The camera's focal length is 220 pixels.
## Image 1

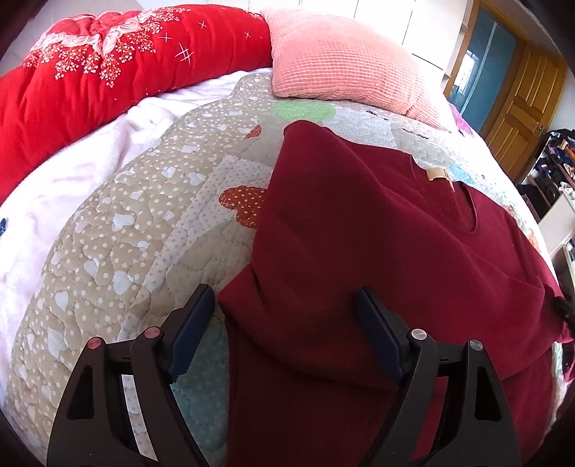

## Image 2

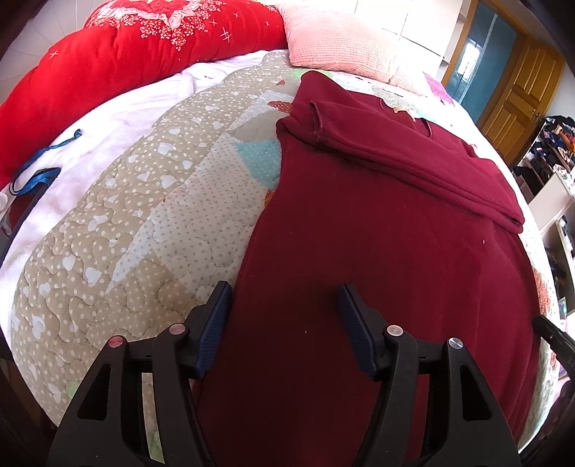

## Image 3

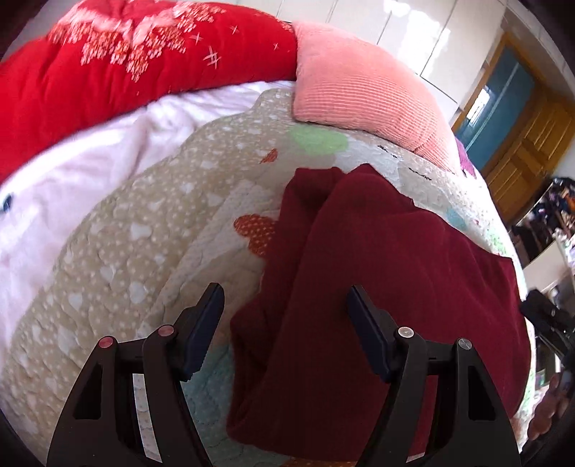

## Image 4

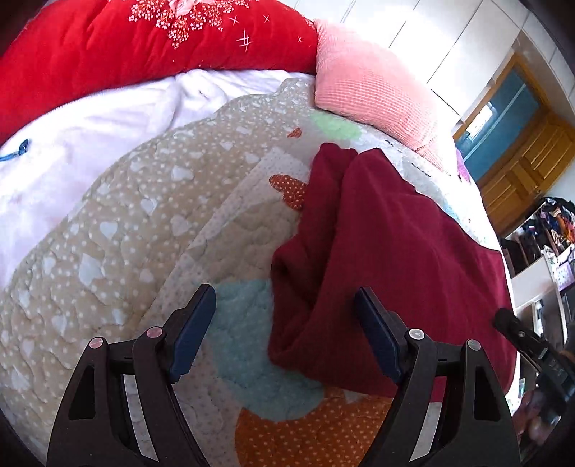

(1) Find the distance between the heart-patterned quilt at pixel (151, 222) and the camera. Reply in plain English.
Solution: The heart-patterned quilt at pixel (151, 222) lies at roughly 12.3 cm from the camera.
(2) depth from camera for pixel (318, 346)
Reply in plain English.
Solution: The photo places pixel (318, 346) at a depth of 9.9 cm.
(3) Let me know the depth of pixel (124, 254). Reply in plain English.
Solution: Looking through the camera, pixel (124, 254) is about 10.4 cm away.
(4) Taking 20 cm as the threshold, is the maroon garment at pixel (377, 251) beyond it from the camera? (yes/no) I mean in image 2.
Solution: no
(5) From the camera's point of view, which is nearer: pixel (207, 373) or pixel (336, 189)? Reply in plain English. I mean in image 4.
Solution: Of pixel (207, 373) and pixel (336, 189), the camera is closer to pixel (207, 373).
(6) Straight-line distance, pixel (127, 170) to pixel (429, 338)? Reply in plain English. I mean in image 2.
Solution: Going straight from pixel (127, 170) to pixel (429, 338) covers 27.1 cm.
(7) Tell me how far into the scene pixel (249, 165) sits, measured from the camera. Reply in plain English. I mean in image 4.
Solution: The photo places pixel (249, 165) at a depth of 19.0 cm.
